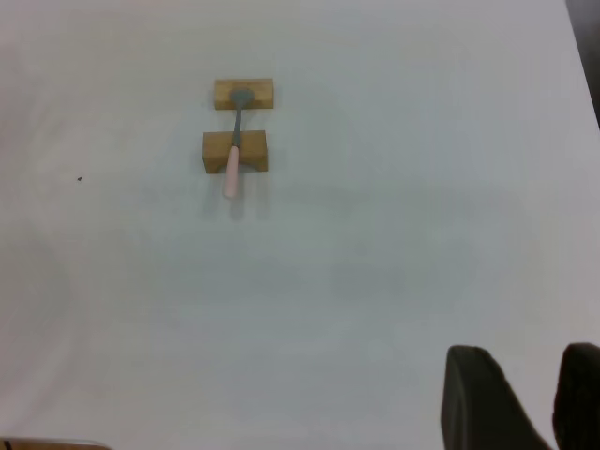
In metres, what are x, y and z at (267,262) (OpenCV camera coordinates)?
(-0.025, 0.030, 0.526)

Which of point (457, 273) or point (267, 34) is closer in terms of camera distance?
point (457, 273)

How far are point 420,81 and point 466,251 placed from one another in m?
0.213

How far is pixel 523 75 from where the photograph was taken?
640 millimetres

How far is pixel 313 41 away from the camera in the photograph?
26.14 inches

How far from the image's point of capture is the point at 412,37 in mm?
668

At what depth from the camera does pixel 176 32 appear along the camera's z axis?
2.195ft

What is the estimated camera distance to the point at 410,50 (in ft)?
2.157

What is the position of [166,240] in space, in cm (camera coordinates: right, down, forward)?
(-12.1, 1.0, 53.7)

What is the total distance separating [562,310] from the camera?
1.656 feet

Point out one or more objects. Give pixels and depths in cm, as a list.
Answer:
- spoon (232, 156): 54.4 cm

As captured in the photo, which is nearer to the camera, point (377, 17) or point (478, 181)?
point (478, 181)

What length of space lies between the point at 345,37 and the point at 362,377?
39.8 cm

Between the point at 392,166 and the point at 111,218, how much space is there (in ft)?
0.923

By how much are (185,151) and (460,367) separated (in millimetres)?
509

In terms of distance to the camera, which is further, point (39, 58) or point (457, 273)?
point (39, 58)

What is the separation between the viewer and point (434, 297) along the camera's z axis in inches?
20.06

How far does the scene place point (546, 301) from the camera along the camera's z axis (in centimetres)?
50.9
